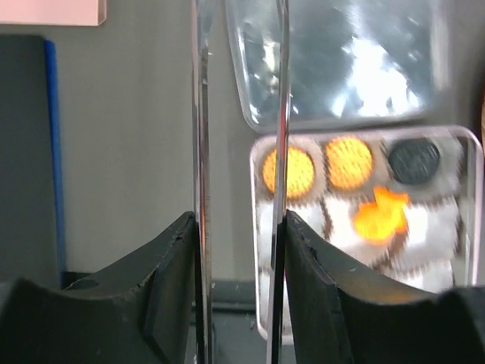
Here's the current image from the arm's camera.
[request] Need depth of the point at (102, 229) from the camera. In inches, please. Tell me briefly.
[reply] Close to 14.2 in.
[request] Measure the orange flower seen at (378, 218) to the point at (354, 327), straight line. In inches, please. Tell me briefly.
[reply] Looks like 10.6 in.
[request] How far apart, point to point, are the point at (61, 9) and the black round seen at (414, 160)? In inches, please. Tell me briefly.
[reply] It's about 13.8 in.
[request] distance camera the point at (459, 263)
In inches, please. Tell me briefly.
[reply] Roughly 12.2 in from the viewpoint.
